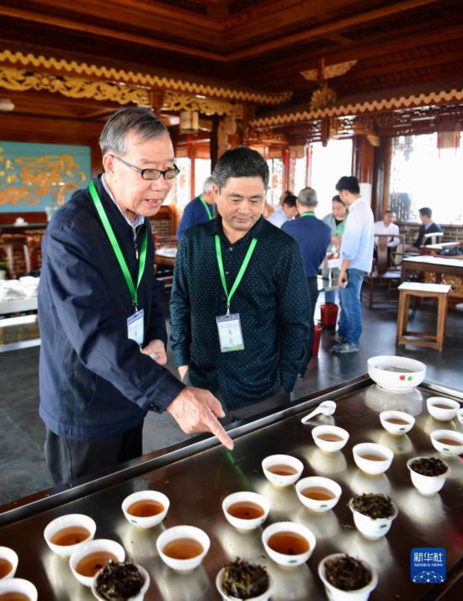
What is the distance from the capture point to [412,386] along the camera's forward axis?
6.00ft

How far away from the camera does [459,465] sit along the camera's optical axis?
4.42 feet

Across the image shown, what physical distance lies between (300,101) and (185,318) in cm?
624

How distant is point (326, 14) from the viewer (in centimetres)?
539

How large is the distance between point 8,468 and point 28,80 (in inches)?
160

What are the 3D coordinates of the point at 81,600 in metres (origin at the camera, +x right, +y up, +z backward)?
(-0.26, -0.52, -0.90)

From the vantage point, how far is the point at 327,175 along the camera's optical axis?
387 inches

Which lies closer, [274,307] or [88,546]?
[88,546]

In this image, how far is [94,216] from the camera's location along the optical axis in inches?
56.3

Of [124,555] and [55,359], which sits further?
[55,359]

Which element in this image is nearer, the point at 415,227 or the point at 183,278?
the point at 183,278

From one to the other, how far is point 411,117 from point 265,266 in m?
5.49

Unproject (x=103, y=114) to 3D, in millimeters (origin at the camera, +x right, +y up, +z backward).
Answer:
(-2440, 3544, -9781)

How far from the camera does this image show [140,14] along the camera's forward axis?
5.42 meters

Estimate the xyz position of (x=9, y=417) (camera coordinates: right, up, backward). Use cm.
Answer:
(-155, -82, -360)

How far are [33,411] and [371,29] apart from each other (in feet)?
17.7

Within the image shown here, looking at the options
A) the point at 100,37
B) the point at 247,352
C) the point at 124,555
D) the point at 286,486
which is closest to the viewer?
the point at 124,555

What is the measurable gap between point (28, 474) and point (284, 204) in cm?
396

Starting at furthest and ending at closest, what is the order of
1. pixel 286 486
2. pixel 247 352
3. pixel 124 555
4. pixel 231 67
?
pixel 231 67
pixel 247 352
pixel 286 486
pixel 124 555

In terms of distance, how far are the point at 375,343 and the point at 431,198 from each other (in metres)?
4.59

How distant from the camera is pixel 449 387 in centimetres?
184

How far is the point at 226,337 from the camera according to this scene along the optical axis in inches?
74.7

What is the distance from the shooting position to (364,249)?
197 inches
